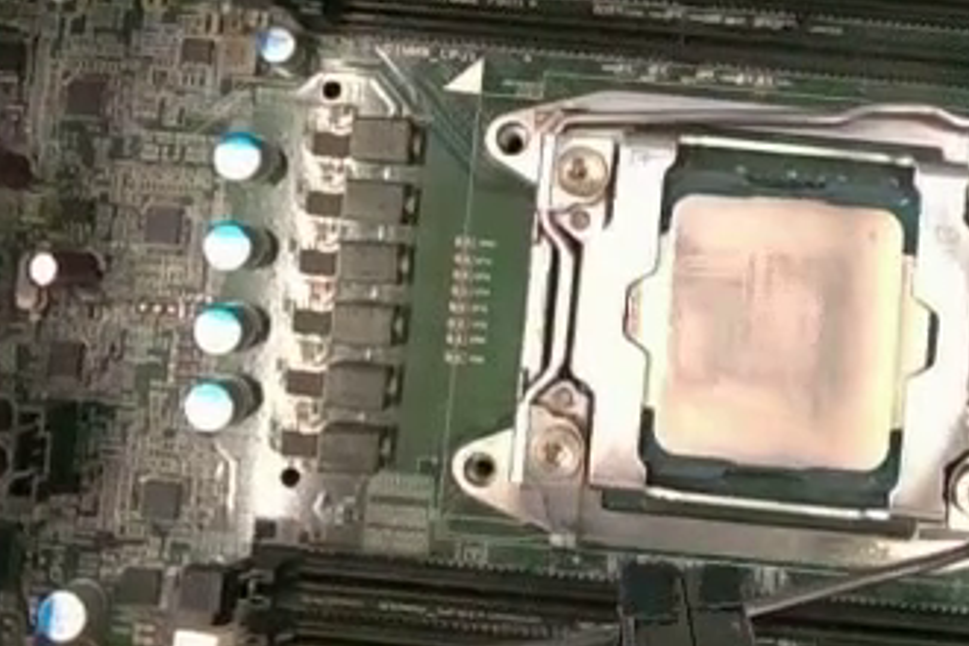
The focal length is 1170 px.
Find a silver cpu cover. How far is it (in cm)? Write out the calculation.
Position in the image: (779, 295)
Edges: (756, 560), (781, 106)
Size in the image = √((781 - 756)² + (560 - 106)²) = 455 px
Physical size ≈ 7.6 cm
Depth = focal length · physical size / size in the image = 1170 · 7.6 / 455 = 19.5 cm
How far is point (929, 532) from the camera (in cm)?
19.1
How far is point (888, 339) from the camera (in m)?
0.189
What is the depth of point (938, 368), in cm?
19.0
